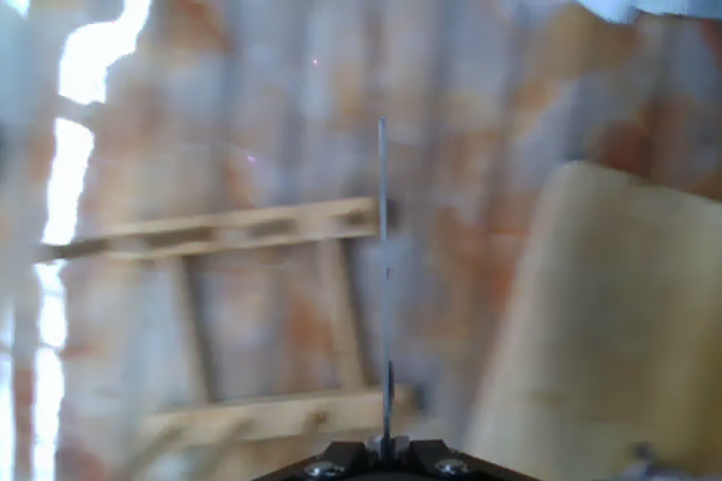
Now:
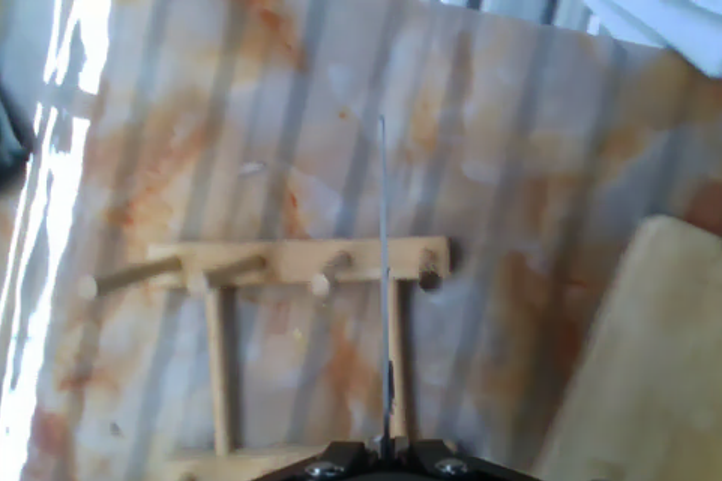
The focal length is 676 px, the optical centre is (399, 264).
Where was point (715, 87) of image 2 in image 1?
[618, 33]
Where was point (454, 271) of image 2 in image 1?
[391, 227]
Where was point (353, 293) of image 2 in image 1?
[302, 255]
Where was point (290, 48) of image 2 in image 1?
[215, 33]
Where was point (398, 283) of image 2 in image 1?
[342, 241]
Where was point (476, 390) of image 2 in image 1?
[420, 335]
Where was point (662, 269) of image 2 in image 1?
[576, 211]
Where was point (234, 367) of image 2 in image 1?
[201, 330]
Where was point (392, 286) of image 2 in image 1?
[333, 247]
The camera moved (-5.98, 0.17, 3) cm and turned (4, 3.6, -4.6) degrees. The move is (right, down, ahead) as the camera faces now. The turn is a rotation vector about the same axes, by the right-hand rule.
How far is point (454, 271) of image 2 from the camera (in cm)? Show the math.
Same point in image 1: (391, 227)
Lens distortion: small
Without the rotation = (391, 227) rotated by (-4, -3.6, 4.6) degrees = (350, 272)
Disparity in x = 350 - 454 = -104 px
Pixels from centre = 350 - 399 = -49 px
Depth = (focal length * move right - pixels from centre * move ahead) / disparity = (676 * (-5.98) - (-49) * 3) / (-104) = (-4042.48 - (-147)) / (-104) = -3895.48 / (-104) = 37.5 cm
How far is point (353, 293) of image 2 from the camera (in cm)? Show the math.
Same point in image 1: (302, 255)
Lens distortion: small
Without the rotation = (302, 255) rotated by (-4, -3.6, 4.6) degrees = (257, 293)
Disparity in x = 257 - 353 = -96 px
Pixels from centre = 257 - 399 = -142 px
Depth = (focal length * move right - pixels from centre * move ahead) / disparity = (676 * (-5.98) - (-142) * 3) / (-96) = (-4042.48 - (-426)) / (-96) = -3616.48 / (-96) = 37.7 cm
